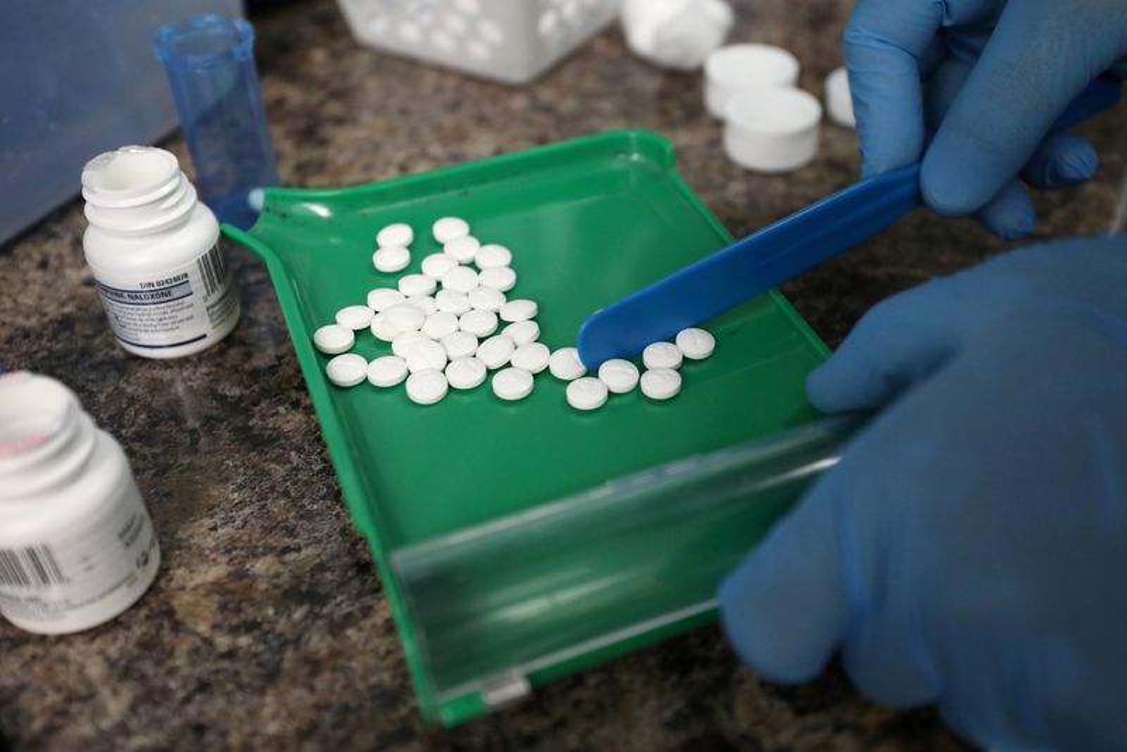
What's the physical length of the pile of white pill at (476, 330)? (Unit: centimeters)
Approximately 10.7 cm.
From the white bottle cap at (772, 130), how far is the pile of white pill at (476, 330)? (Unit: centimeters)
Roughly 14.3 cm in a straight line.
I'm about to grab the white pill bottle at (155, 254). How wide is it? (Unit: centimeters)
I'd put it at 3.6 cm.
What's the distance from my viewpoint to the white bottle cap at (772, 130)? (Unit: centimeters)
Around 54.3 cm.
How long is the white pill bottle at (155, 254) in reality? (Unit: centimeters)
Roughly 6.0 cm.
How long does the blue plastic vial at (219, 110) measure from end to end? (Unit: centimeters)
Estimated 6.9 cm.
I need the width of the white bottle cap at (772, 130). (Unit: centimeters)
It's about 3.4 cm across.
